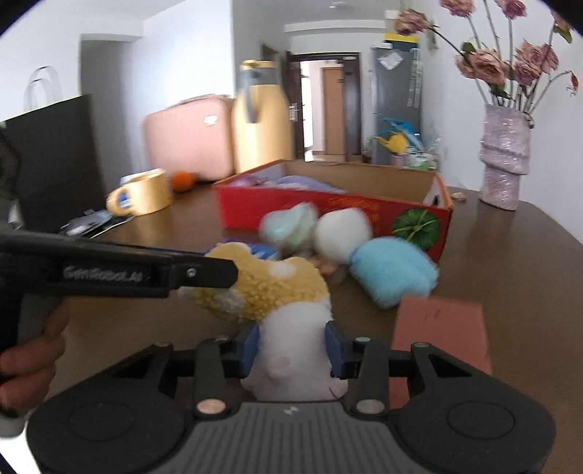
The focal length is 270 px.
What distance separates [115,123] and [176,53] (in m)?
1.475

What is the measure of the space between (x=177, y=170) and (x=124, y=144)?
353.4 centimetres

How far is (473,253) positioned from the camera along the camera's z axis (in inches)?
12.54

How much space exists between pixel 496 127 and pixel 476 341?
55.3 centimetres

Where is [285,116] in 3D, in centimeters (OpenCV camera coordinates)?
(-1.5, -33.9, 56.9)

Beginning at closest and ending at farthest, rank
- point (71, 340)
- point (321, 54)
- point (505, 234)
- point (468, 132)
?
point (71, 340), point (505, 234), point (468, 132), point (321, 54)

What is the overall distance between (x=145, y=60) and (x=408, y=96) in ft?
10.822

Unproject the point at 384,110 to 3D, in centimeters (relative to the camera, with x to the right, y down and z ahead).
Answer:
(104.9, -171.6, 260.2)

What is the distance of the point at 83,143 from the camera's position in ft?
1.544

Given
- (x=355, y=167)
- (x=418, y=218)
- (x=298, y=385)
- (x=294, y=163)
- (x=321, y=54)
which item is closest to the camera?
(x=298, y=385)

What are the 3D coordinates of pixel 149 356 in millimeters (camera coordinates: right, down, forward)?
(-51, 34, 83)

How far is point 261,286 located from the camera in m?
0.154

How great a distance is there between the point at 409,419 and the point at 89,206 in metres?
0.742

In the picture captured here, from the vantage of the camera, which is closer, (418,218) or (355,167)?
(418,218)

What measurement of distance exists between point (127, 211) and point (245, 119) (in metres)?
0.338

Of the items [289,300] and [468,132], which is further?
[468,132]

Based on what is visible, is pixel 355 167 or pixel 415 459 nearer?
pixel 415 459

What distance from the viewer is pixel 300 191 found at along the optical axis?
1.089 ft

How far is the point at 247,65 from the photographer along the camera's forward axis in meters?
0.494

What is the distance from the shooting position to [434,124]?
6.308 ft

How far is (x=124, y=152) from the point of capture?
320.3cm

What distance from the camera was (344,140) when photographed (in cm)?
462.8

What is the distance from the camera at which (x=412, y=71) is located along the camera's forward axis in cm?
222.9
